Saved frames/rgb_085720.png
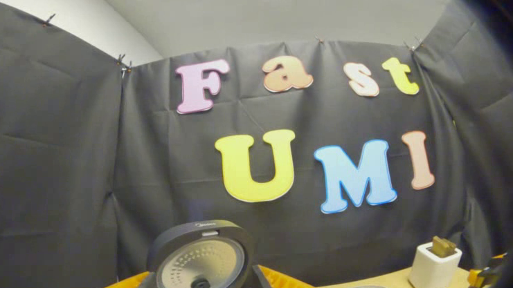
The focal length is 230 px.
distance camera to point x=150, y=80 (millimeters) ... 1152
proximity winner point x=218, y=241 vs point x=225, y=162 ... point x=218, y=241
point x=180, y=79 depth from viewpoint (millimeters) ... 1141
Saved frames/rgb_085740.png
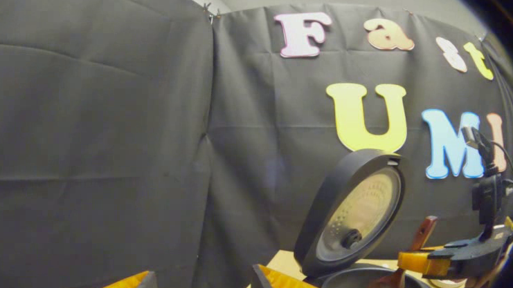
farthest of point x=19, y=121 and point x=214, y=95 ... point x=214, y=95
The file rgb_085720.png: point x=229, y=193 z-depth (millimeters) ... 892
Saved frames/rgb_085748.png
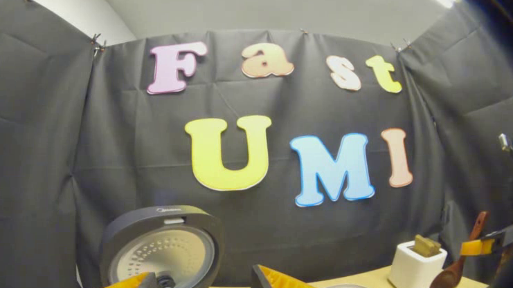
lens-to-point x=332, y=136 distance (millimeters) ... 940
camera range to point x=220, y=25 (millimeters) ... 2665
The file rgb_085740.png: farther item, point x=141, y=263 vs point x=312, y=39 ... point x=312, y=39
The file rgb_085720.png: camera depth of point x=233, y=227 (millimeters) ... 395
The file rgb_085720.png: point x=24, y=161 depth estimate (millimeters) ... 449
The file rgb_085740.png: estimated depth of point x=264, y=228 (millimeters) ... 893
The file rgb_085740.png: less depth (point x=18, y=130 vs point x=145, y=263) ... point x=18, y=130
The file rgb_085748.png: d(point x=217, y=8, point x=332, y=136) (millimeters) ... 2504
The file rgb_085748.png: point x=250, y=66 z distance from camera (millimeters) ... 1030
